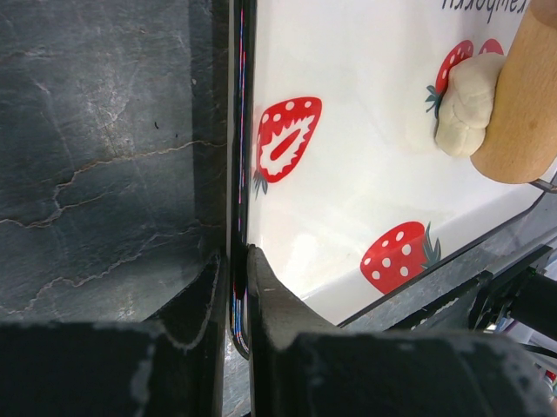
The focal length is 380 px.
measured fingertip distance to the wooden roller (millimeters): 157
the white strawberry-print rectangular tray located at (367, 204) observed depth (millimeters): 199
the white strawberry-print rectangular tray lateral side relative to the gripper: right
